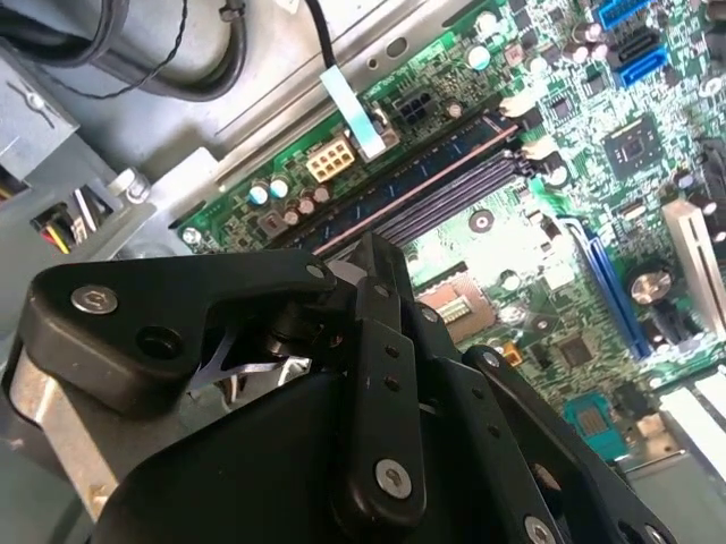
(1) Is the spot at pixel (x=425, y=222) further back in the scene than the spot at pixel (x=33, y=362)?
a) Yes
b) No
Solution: a)
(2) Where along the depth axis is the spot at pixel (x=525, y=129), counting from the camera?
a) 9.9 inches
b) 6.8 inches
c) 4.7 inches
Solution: b)
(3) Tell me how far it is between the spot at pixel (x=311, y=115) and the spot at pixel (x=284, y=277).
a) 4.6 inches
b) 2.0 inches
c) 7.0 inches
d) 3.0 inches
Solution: a)
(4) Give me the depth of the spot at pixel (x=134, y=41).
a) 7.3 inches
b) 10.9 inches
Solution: a)
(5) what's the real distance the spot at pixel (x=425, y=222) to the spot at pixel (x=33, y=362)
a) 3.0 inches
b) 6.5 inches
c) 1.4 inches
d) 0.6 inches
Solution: b)
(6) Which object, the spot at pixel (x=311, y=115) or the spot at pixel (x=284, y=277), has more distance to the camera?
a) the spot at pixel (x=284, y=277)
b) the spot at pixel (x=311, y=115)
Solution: b)
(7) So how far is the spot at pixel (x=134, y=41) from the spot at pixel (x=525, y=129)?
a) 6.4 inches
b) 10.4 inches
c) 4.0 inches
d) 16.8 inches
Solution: a)
